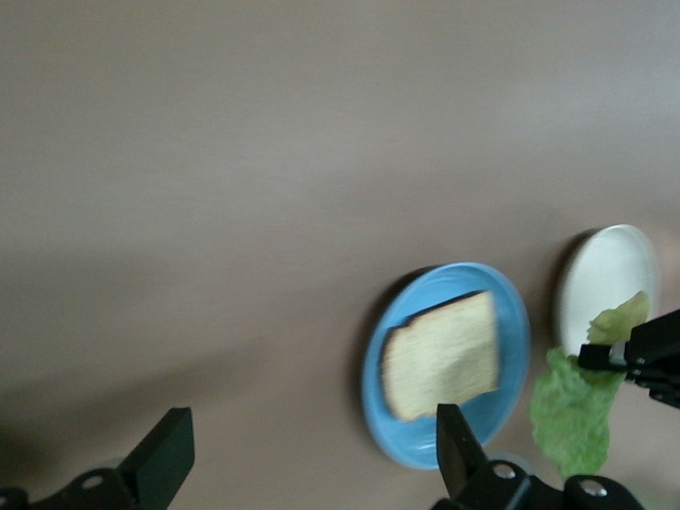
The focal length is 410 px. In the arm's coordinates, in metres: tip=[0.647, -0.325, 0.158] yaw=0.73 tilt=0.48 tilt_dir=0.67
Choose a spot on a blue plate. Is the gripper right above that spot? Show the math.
Blue plate: at (409, 443)
Spot straight below the gripper: (227, 320)
Error right in the picture ≈ 0.159 m
Error up in the picture ≈ -0.138 m
Picture right, in the arm's axes = (cos(yaw), sin(yaw)) = (cos(0.73), sin(0.73)) = (0.745, 0.667)
Picture up, in the arm's axes = (-sin(yaw), cos(yaw)) = (-0.667, 0.745)
Move = error right × picture right + error up × picture up = 0.159 × (0.745, 0.667) + (-0.138) × (-0.667, 0.745) = (0.211, 0.003) m
Target = tip + move = (0.647, -0.325) + (0.211, 0.003) = (0.858, -0.322) m
Distance to move = √(0.211² + 0.003²) = 0.211 m
Lined up (within 0.02 m)? 0.211 ≥ 0.02, so no
